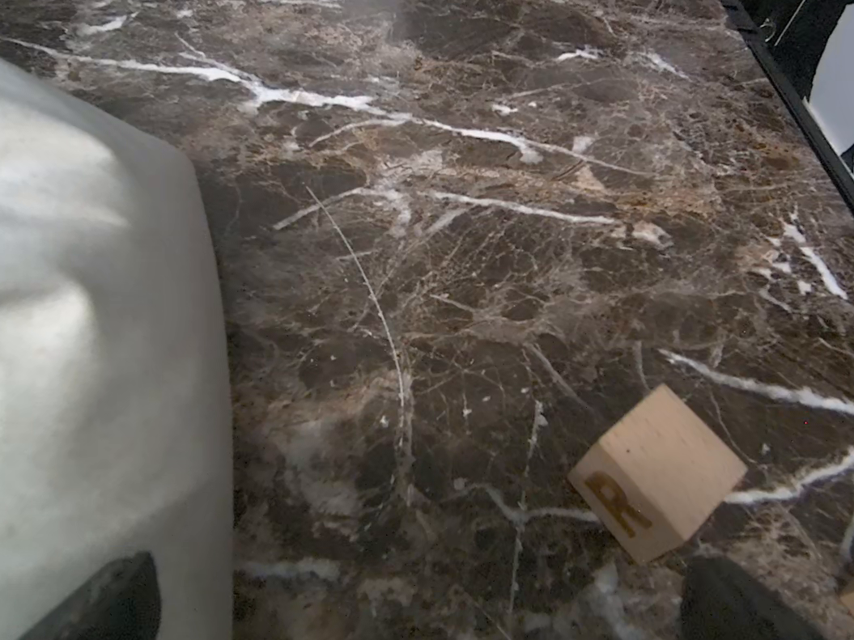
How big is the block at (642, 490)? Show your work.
True span ~ 4.0 cm
Edge pixels: (606, 527), (707, 426)
Apparent span = sqrt((707 - 606)**2 + (527 - 426)**2) = 143 px
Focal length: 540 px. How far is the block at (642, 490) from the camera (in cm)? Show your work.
Distance from the camera = focal length * true span / apparent span = 540 * 4.0 / 143 = 15.1 cm
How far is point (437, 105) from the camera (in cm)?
27.6
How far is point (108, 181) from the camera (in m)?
0.122
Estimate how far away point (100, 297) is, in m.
0.101
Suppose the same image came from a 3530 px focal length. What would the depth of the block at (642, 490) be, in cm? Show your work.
Distance from the camera = focal length * true span / apparent span = 3530 * 4.0 / 143 = 98.7 cm
